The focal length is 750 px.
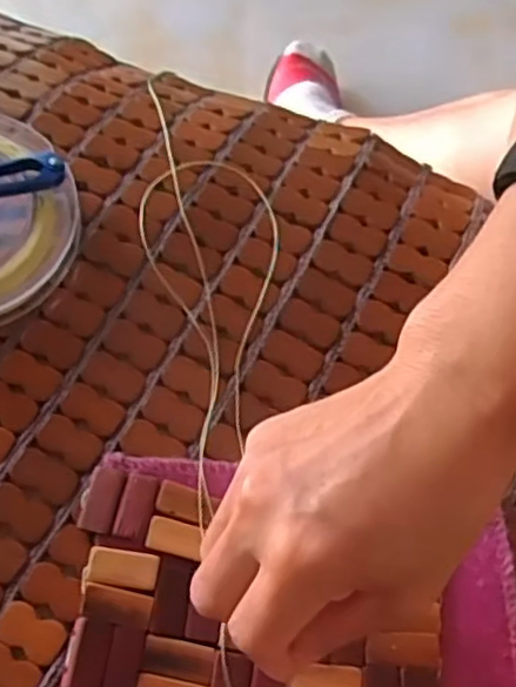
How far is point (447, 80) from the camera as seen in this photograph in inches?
37.93

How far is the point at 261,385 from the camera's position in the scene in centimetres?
34.5

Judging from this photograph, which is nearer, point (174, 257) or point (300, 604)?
point (300, 604)

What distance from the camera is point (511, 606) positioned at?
31.2cm

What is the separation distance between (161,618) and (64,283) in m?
0.162

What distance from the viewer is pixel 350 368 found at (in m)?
0.354

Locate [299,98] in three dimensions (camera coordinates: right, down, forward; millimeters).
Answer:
(40, -248, 814)

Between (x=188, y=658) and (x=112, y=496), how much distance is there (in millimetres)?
72

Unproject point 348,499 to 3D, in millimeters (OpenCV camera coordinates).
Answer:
(27, 47, 225)

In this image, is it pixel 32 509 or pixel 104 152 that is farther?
pixel 104 152

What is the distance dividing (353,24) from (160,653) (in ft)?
2.888

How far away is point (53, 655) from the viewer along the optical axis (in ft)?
0.904

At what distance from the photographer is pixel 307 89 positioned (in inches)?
32.10

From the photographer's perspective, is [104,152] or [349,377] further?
[104,152]

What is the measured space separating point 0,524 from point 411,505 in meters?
0.171

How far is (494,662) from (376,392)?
0.431 ft

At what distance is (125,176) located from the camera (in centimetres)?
38.5

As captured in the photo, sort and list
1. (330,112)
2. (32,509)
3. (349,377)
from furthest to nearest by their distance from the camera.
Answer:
(330,112) → (349,377) → (32,509)

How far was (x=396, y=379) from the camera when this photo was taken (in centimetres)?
24.7

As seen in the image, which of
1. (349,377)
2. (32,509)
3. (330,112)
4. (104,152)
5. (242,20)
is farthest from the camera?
(242,20)

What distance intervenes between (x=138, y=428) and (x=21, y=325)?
7.4cm

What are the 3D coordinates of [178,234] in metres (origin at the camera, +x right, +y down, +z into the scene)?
(-0.039, -0.052, 0.372)

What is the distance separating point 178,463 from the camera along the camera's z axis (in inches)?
12.54
